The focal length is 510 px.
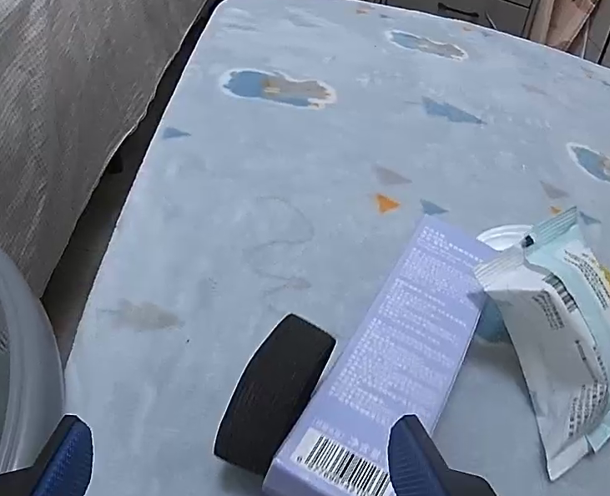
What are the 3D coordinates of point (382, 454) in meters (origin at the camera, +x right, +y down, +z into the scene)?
(0.027, 0.068, 0.162)

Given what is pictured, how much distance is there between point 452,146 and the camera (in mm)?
368

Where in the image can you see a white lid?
(505, 239)

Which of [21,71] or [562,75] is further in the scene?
[562,75]

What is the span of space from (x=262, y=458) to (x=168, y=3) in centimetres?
98.1

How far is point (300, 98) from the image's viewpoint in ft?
1.25

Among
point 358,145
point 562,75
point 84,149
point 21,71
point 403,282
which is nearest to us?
point 403,282

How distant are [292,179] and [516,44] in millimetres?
451

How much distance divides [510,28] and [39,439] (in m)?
1.68

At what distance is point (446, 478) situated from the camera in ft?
0.29

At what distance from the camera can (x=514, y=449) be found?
20.3cm

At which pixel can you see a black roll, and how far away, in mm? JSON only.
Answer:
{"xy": [275, 393], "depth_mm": 159}

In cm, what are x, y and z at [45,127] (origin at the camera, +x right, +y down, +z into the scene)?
(-31.1, -15.6, 56.0)

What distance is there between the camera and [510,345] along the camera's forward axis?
0.24 m

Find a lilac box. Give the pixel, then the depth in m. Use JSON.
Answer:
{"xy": [392, 356], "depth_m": 0.190}

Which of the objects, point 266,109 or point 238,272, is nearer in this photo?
point 238,272

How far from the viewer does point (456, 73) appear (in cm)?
46.9

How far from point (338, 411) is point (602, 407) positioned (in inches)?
4.90

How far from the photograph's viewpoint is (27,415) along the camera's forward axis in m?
0.16

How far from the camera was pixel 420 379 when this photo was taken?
0.606ft
